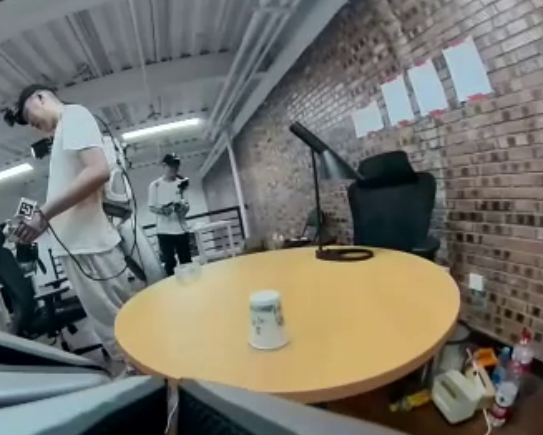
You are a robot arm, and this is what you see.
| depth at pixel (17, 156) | 293 centimetres |
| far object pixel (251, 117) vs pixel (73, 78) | Pixel (251, 117) |
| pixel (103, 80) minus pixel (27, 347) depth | 247 centimetres |
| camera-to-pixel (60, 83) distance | 222 centimetres |
